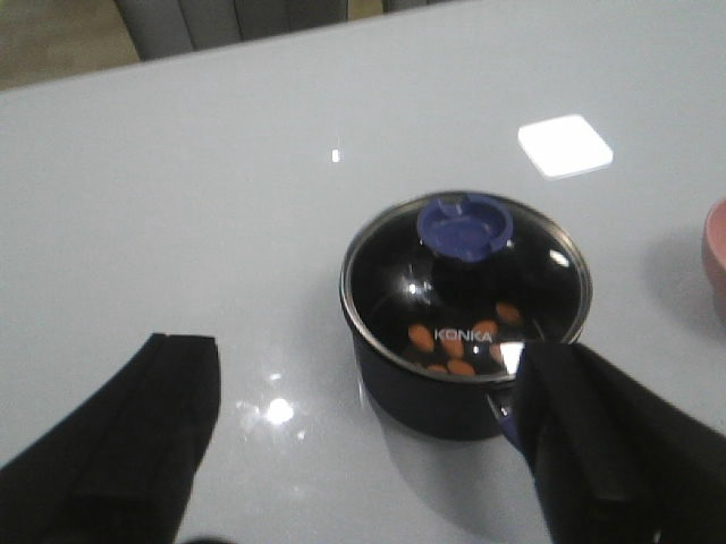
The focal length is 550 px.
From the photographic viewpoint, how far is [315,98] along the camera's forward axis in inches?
29.18

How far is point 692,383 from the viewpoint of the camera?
421mm

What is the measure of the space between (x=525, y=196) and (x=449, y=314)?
0.249 meters

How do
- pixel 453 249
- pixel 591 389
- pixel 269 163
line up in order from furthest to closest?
pixel 269 163
pixel 453 249
pixel 591 389

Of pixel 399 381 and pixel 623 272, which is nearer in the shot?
pixel 399 381

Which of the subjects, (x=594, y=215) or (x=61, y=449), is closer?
(x=61, y=449)

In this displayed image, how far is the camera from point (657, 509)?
74 millimetres

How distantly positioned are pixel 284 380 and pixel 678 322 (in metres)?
0.324

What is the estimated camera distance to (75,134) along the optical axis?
28.18 inches

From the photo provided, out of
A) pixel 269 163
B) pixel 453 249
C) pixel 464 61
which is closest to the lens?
pixel 453 249

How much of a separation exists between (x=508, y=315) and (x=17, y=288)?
0.458 meters

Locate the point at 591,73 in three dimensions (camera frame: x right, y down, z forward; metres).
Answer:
(0.300, -0.229, 0.739)

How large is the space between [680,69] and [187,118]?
64.3 centimetres

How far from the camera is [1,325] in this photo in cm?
50.7

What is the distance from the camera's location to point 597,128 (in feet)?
2.151

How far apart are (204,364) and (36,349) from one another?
46.6cm

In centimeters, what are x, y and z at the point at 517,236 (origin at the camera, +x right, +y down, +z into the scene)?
(11.7, -0.8, 42.2)

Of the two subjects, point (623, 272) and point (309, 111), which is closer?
point (623, 272)

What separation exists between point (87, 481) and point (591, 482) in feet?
0.218

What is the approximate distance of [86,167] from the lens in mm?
668

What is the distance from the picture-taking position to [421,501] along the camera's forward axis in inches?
14.98

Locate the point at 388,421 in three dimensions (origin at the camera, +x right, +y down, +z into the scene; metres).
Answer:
(0.019, 0.132, 0.422)

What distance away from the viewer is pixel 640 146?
2.054 ft
